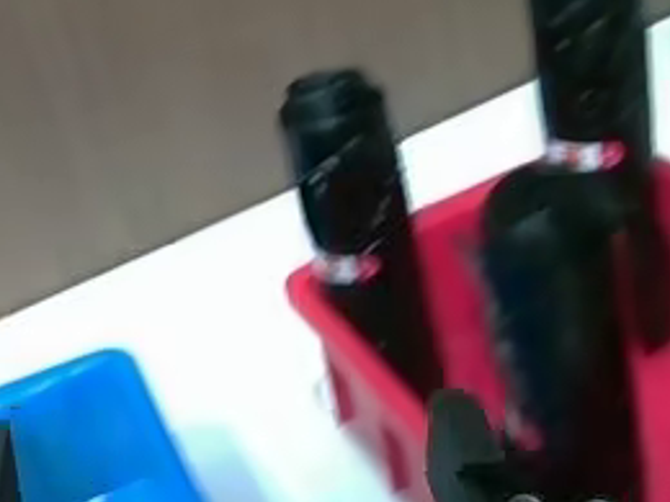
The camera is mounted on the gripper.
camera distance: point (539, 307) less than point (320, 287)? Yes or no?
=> Yes
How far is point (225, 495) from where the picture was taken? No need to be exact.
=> 0.45 meters
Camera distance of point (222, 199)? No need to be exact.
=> 0.62 meters
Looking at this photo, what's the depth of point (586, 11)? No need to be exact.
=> 0.40 meters
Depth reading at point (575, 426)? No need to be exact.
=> 0.30 meters
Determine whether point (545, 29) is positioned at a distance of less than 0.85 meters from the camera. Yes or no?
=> Yes
